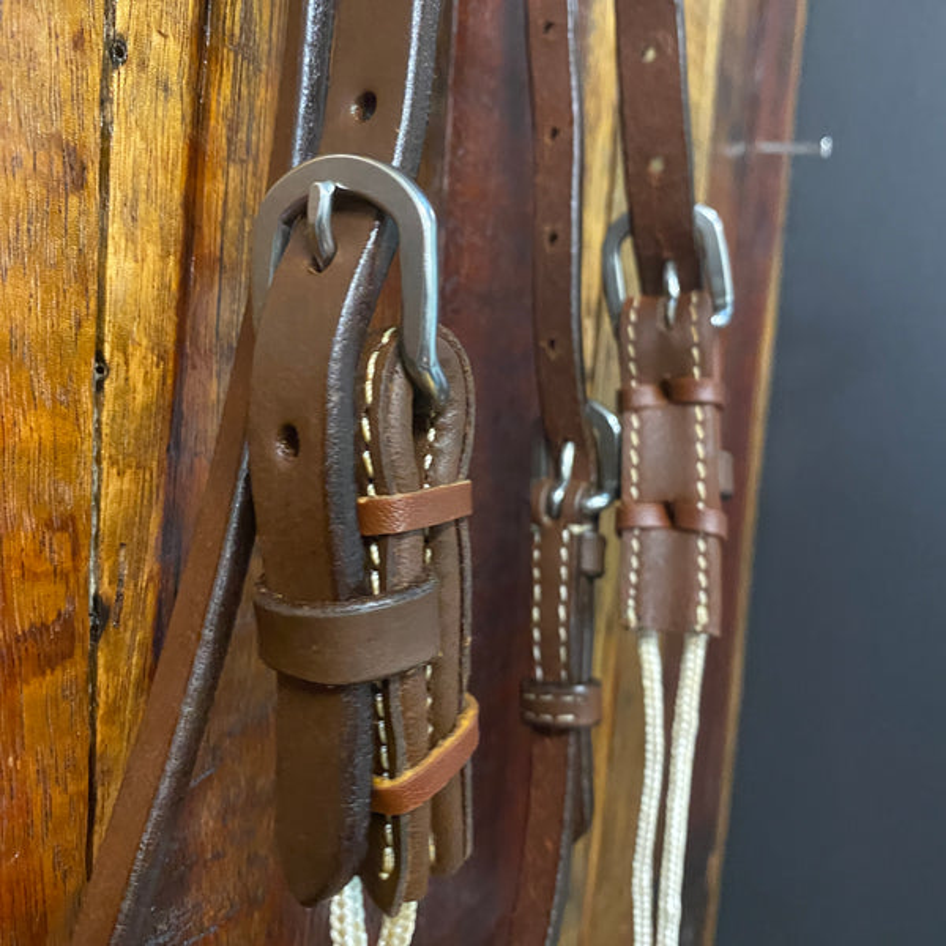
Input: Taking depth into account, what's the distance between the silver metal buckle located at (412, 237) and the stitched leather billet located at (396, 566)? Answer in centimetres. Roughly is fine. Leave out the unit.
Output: 4
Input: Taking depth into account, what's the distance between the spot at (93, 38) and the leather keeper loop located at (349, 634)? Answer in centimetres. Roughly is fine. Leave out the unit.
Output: 9
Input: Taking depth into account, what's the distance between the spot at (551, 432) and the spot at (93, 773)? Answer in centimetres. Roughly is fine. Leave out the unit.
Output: 10
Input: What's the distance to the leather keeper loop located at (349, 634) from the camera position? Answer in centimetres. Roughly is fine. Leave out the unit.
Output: 16
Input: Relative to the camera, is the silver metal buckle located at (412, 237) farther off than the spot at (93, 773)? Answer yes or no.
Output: no
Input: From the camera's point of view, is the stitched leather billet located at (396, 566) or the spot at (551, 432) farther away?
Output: spot at (551, 432)
